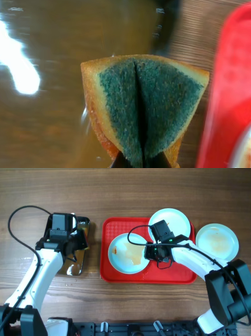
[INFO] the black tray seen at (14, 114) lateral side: left
